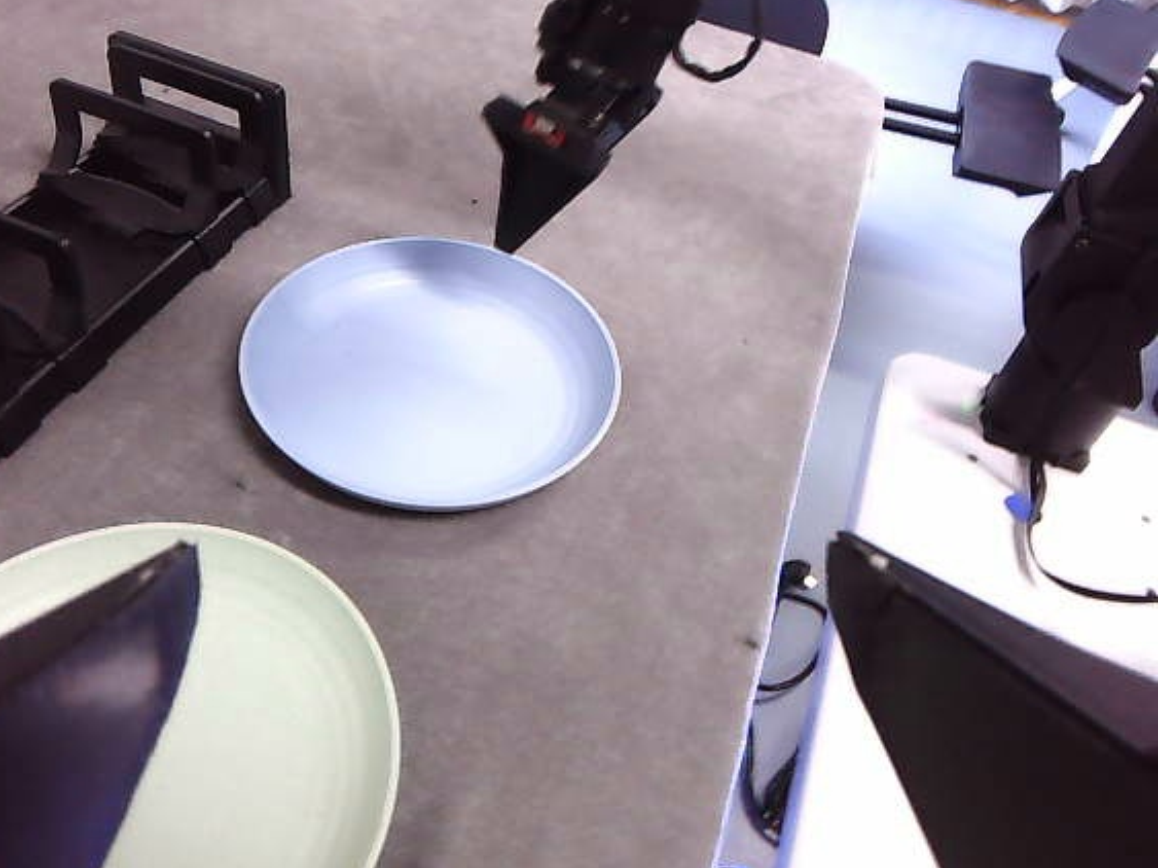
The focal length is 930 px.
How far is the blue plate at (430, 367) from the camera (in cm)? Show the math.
Actual size ≈ 20.3 cm
Opposite edges: (237, 374), (620, 374)
Size in the image = 620 - 237 = 383 px
Distance = focal length · actual size / size in the image = 930 · 20.3 / 383 = 49.3 cm
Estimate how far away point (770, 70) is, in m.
0.82
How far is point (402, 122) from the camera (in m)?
0.69
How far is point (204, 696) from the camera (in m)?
0.38
